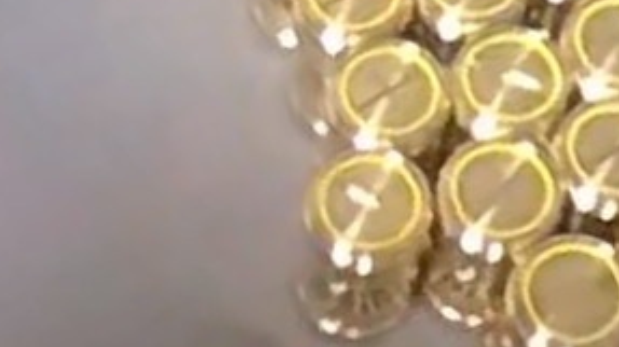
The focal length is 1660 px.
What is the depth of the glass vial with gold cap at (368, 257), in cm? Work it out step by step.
Edges: (367, 150), (366, 339)
Physical size: about 5.1 cm
Size in the image = sqrt((367 - 366)^2 + (339 - 150)^2) = 189 px
Distance = focal length * physical size / size in the image = 1660 * 5.1 / 189 = 44.8 cm
